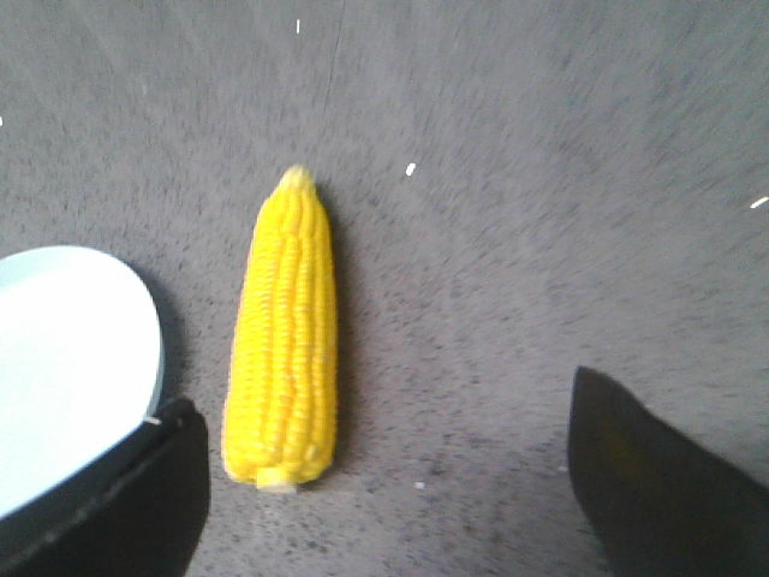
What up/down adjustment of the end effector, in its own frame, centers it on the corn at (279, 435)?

Down: 8 cm

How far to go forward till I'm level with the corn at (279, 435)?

11 cm

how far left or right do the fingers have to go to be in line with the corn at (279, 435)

Left: 5 cm

